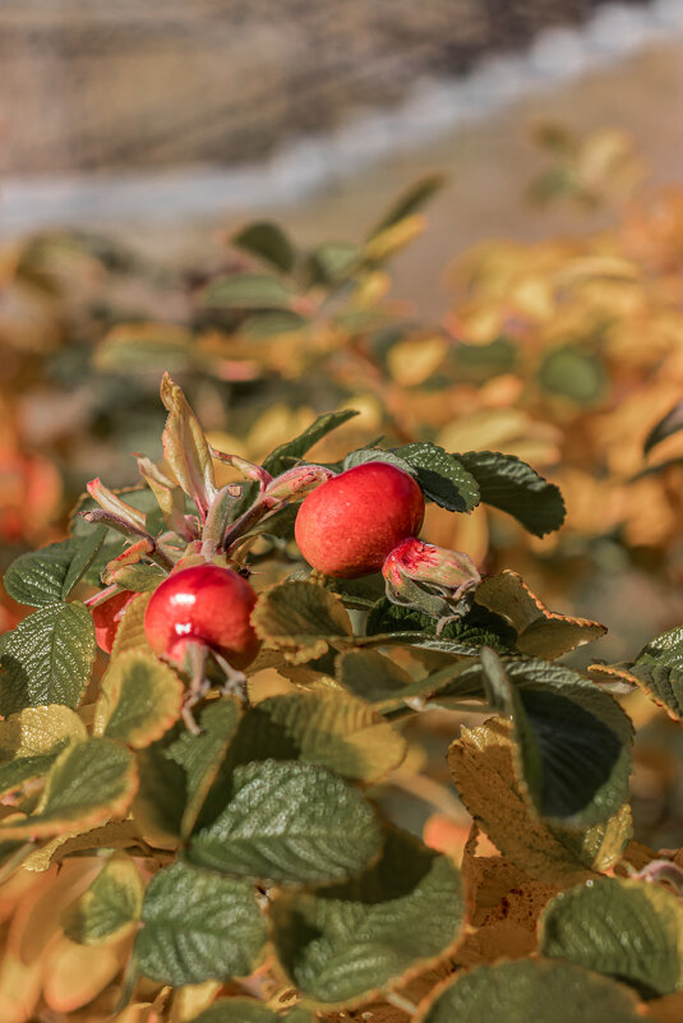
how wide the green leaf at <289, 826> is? Around 1.9 cm across.
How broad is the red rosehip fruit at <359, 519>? Around 2.4 cm, I'd say.
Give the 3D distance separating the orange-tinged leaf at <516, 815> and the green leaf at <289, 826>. ~5.1 cm
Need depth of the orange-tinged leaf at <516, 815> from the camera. About 26.1 cm from the camera.
